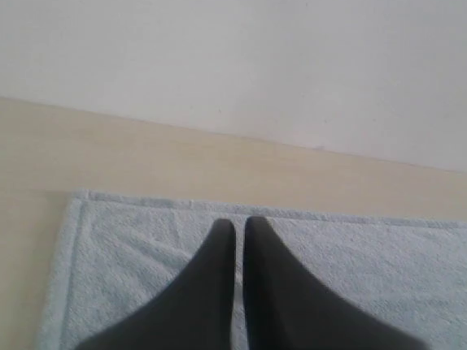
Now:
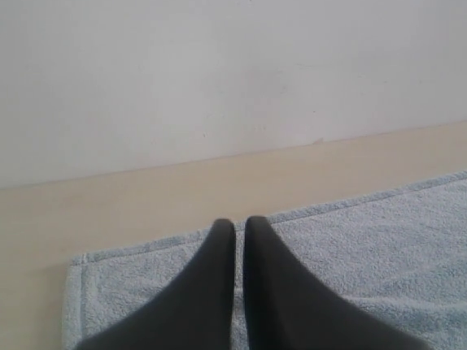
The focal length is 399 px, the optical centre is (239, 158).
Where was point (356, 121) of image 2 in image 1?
[359, 141]
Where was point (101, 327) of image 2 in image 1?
[88, 263]
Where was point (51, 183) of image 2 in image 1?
[67, 108]
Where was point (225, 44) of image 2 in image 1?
[267, 35]
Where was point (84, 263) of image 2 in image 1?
[85, 199]
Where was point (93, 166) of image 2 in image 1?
[111, 105]
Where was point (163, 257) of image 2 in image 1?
[154, 215]
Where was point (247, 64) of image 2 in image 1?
[281, 60]
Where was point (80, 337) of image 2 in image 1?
[69, 264]
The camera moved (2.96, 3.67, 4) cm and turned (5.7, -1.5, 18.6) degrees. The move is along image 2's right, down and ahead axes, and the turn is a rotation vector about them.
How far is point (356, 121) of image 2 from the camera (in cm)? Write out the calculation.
Match in image 1: (359, 141)
Lens distortion: small
Corrected for the turn = (359, 141) rotated by (-5.7, 1.5, -18.6) degrees = (364, 141)
Parallax in y = 141 − 121 = 20 px
Pixels from centre = 141 − 158 = -17 px
Depth = (focal length × move down − pixels from centre × move ahead) / parallax = (399 × 3.67 − (-17) × 4) / 20 = (1464.33 − (-68)) / 20 = 1532.33 / 20 = 76.6 cm
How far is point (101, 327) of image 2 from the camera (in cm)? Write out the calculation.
Match in image 1: (88, 263)
Lens distortion: small
Corrected for the turn = (88, 263) rotated by (-5.7, 1.5, -18.6) degrees = (143, 348)
Parallax in x = 143 − 101 = 42 px
Pixels from centre = 143 − 239 = -96 px
Depth = (focal length × move right − pixels from centre × move ahead) / parallax = (399 × 2.96 − (-96) × 4) / 42 = (1181.04 − (-384)) / 42 = 1565.04 / 42 = 37.3 cm
